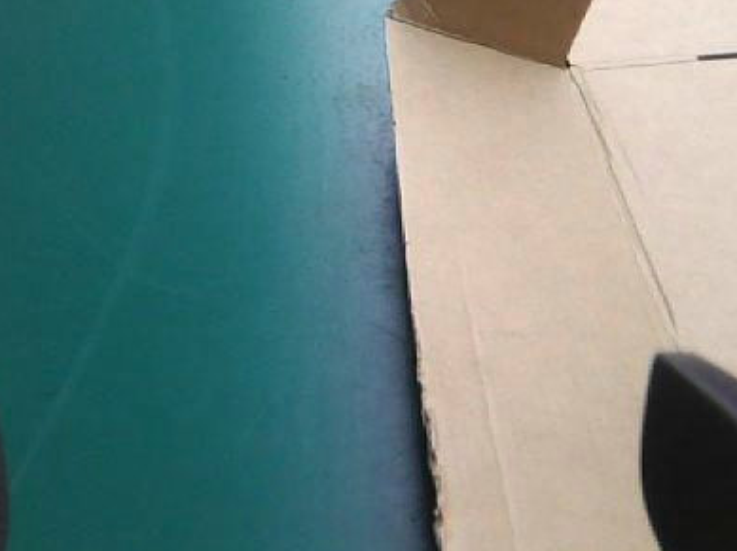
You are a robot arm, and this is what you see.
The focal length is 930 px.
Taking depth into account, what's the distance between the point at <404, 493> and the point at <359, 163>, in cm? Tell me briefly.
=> About 16.8 cm apart.
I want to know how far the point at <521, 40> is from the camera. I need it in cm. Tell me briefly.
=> The camera is 44.9 cm from the point at <521, 40>.
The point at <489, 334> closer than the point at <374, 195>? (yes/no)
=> Yes.
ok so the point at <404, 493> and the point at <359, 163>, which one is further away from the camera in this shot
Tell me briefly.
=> The point at <359, 163> is further away.
